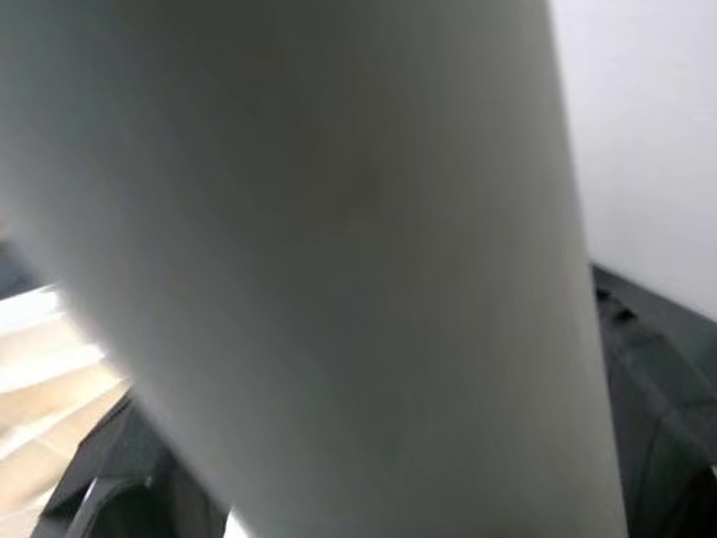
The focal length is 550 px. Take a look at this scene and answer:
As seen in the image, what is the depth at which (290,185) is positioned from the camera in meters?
0.042

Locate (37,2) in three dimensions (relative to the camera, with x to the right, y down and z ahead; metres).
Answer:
(-0.022, -0.018, 0.036)

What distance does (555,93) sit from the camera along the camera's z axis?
0.055 m

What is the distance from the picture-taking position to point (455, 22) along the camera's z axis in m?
0.044

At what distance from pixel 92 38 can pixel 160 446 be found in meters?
0.046

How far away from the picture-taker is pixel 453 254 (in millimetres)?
50

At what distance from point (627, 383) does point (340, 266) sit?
44 millimetres

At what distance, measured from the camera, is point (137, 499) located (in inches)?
2.37

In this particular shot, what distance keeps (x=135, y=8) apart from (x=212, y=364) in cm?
3.1

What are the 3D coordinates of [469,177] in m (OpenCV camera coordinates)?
(0.010, -0.008, 0.048)

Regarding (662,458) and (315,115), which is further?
(662,458)

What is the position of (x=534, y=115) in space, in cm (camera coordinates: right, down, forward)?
(1.7, -1.5, 5.2)

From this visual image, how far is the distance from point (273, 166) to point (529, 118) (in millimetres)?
26

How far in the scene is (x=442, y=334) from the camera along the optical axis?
2.09 inches

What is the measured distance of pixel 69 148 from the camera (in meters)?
0.042

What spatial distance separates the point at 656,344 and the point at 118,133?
69 millimetres

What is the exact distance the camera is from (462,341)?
54mm

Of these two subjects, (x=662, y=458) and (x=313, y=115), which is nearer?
(x=313, y=115)

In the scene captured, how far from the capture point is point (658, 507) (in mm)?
63
